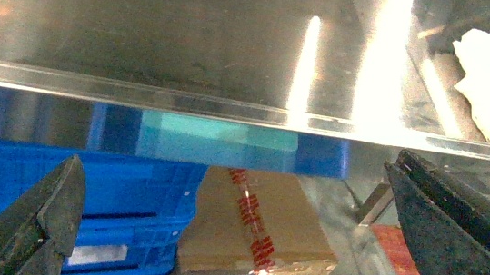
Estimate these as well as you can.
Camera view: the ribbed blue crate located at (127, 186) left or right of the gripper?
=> Left, I think.
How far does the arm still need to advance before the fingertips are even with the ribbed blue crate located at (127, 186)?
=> 0.299 meters more.
